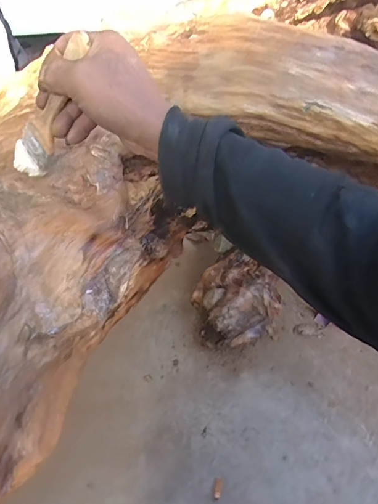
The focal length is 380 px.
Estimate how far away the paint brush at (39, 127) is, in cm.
37.3
